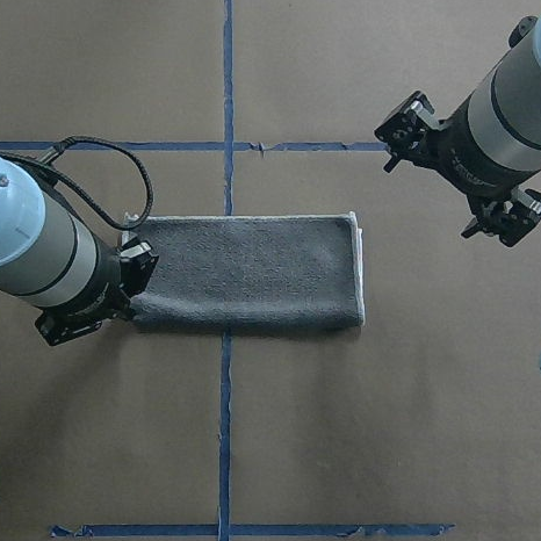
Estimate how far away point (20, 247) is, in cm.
51.6
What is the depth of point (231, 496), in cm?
76.7
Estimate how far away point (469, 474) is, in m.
0.774
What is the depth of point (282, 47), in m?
0.943
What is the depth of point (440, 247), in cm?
85.7
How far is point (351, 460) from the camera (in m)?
0.781
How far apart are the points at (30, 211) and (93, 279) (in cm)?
13.4
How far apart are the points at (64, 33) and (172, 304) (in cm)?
36.0
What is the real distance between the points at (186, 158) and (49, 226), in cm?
36.8
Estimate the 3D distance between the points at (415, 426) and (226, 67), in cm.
44.6
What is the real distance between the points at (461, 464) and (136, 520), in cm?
31.4
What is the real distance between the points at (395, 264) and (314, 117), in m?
0.191
